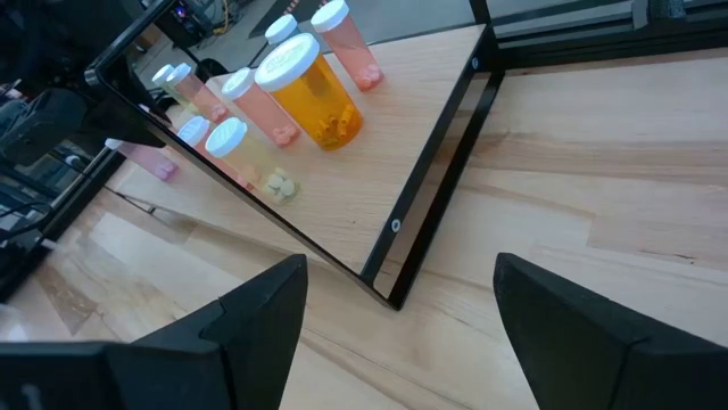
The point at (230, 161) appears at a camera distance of 201 mm.
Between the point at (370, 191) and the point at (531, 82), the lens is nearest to the point at (370, 191).
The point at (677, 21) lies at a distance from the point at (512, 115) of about 97 mm.
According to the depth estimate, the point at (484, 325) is 191 mm from the camera.
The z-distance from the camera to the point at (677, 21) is 206 mm.
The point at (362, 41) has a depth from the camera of 239 mm.
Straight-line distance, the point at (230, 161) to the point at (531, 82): 210 mm.
